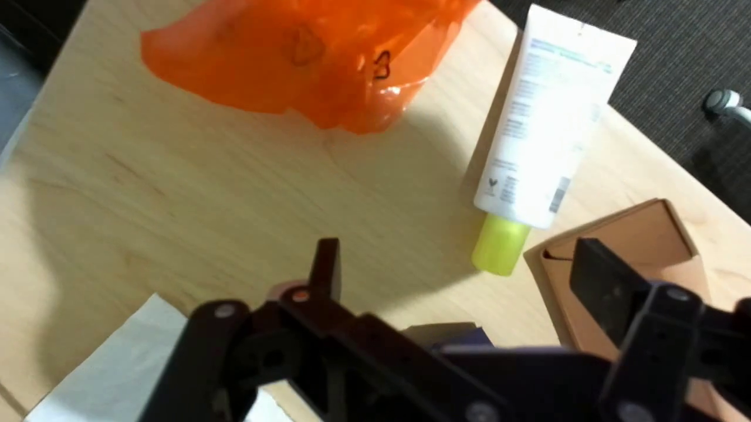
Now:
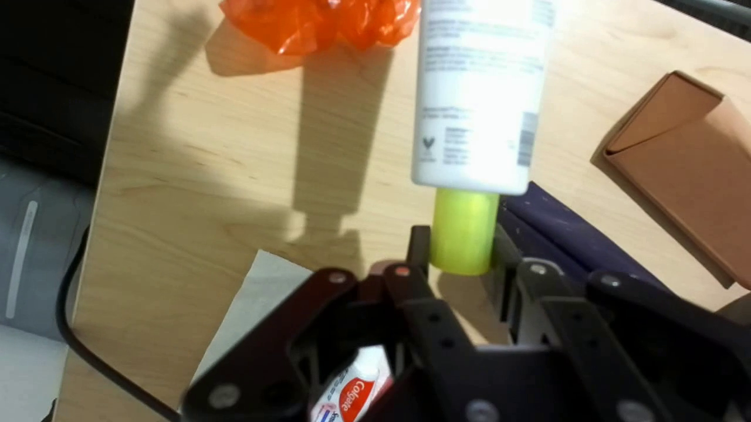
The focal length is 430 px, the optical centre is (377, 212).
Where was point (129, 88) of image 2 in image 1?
[64, 74]
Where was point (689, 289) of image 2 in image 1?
out of view
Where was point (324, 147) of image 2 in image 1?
[261, 209]
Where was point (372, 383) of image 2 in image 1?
out of view
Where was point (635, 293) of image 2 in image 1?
on the gripper
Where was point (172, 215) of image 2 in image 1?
[73, 223]
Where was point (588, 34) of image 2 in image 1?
[600, 188]
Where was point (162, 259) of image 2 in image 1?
[48, 265]
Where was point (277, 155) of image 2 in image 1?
[206, 199]
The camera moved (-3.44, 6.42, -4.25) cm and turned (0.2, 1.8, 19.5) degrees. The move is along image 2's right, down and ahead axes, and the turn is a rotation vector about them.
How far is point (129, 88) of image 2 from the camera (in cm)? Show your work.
Match in image 1: (64, 74)
Lens distortion: small
With the camera's turn undone = (64, 74) rotated by (-0.2, -1.8, -19.5) degrees = (14, 190)
Parallax in x = 14 - 129 = -115 px
Pixels from centre = 14 - 377 = -363 px
Depth = (focal length × move right - pixels from centre × move ahead) / parallax = (430 × (-3.44) - (-363) × (-4.25)) / (-115) = (-1479.2 - 1542.75) / (-115) = -3021.95 / (-115) = 26.3 cm
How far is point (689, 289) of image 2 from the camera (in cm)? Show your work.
Match in image 1: out of view, so can't triangulate
Estimated depth ≈ 32.7 cm
